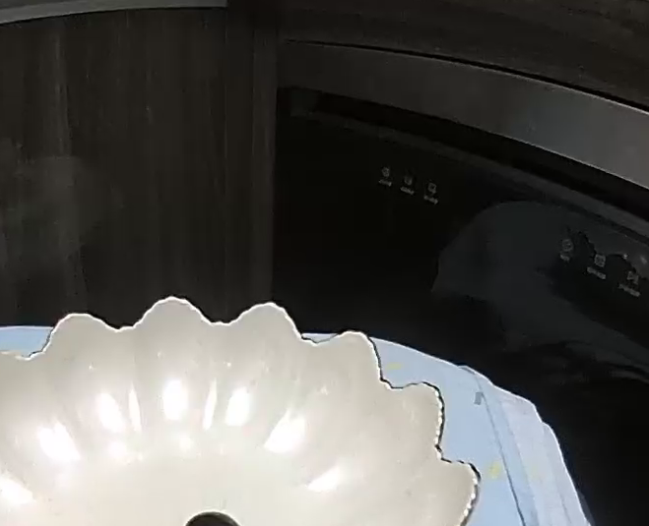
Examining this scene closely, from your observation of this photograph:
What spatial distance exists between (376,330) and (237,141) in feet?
0.894

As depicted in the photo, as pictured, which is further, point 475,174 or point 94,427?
point 475,174

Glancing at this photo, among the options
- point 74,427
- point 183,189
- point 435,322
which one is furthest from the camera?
point 183,189

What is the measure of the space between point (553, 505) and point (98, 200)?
51.8cm

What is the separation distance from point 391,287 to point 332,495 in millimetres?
304

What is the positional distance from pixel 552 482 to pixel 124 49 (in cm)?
54.2

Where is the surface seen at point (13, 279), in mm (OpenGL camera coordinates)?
(-319, -2, -575)

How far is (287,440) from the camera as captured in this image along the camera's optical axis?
0.333 m

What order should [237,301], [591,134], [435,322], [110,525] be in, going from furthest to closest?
[237,301], [435,322], [591,134], [110,525]

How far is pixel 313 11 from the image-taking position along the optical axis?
0.581m

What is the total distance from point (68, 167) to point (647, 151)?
51.2 cm

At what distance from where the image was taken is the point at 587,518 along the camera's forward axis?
315mm

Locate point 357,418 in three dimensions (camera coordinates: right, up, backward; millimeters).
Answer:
(18, -83, -319)

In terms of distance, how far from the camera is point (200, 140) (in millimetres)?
665

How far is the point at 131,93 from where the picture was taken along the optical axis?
595 millimetres

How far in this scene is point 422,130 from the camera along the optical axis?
1.682 feet

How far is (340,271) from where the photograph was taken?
0.640m

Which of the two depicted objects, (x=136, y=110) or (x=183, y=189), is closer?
(x=136, y=110)

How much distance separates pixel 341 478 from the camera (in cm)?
30.7

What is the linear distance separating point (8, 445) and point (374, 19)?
453 mm

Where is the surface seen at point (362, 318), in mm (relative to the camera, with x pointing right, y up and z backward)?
(39, -56, -627)

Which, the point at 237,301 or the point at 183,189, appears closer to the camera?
the point at 183,189

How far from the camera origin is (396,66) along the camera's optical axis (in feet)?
1.683
